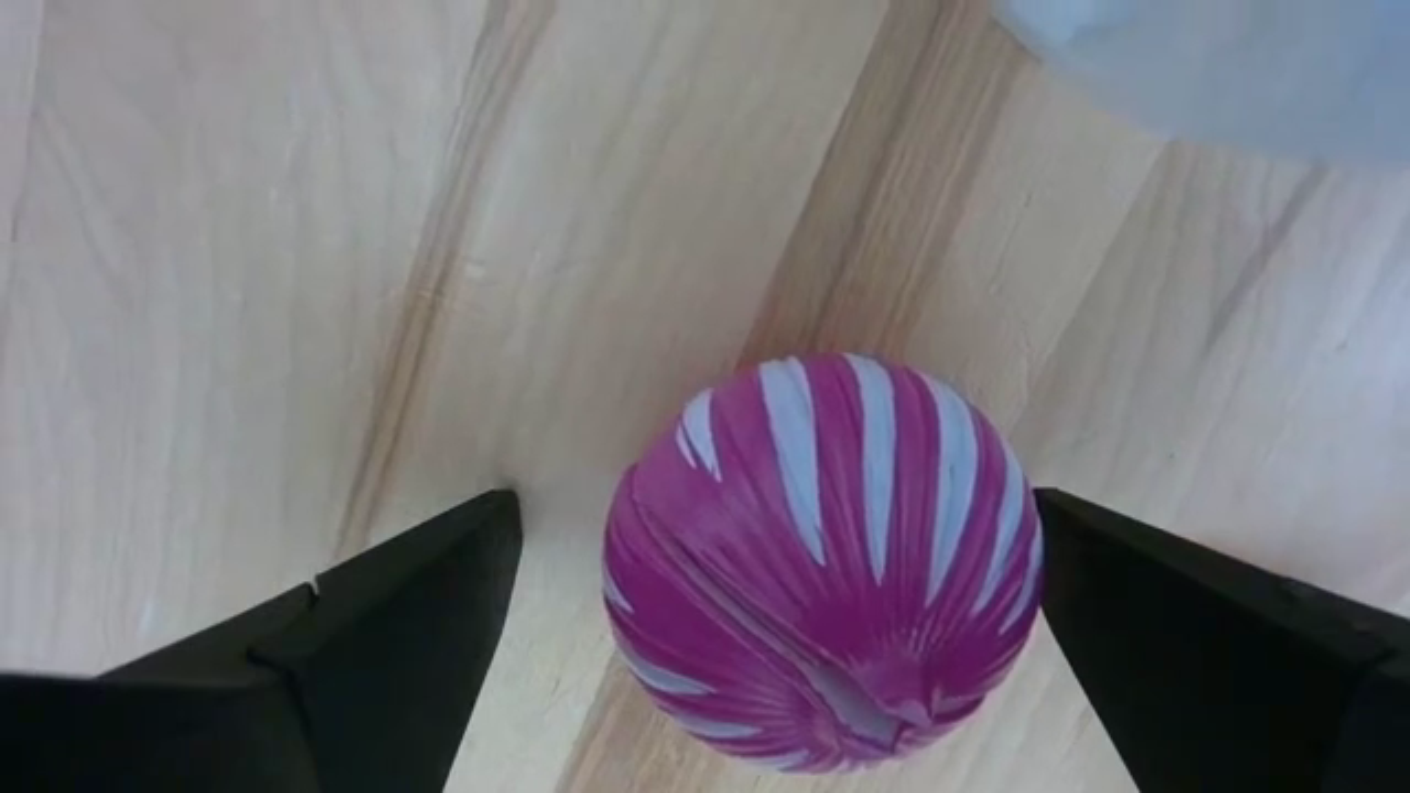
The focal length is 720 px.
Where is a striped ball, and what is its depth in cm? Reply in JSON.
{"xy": [820, 560], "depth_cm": 7.6}
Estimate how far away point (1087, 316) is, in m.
0.114
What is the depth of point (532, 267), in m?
0.101
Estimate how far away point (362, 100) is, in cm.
9.2
